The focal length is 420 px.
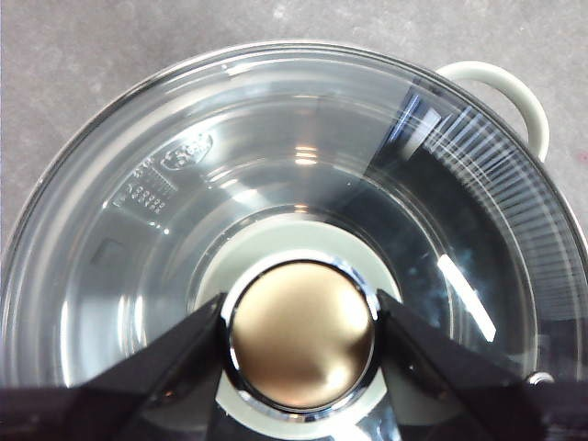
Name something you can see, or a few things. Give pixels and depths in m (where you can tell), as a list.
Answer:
- glass lid [184,211]
- knob [301,335]: 0.105 m

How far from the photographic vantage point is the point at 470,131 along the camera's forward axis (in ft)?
0.55

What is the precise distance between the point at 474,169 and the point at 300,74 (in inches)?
3.12

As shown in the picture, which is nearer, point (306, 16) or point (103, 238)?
point (103, 238)

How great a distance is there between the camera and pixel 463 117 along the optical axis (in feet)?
0.54

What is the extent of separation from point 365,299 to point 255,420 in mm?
45

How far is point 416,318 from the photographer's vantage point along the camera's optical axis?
0.355 ft

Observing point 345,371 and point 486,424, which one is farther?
point 345,371

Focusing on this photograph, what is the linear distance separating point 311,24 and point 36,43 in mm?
223

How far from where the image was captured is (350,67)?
16.3cm

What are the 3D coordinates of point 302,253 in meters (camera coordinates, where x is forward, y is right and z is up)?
(0.109, 0.000, -0.008)

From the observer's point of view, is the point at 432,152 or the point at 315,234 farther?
the point at 432,152

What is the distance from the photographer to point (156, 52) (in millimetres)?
337

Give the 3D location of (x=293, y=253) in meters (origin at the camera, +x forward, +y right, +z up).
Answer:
(0.108, -0.002, -0.008)

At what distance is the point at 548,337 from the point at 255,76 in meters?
0.15

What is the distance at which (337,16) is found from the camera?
13.64 inches

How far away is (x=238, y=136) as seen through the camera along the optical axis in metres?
0.17

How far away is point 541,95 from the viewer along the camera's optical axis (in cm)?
34.0
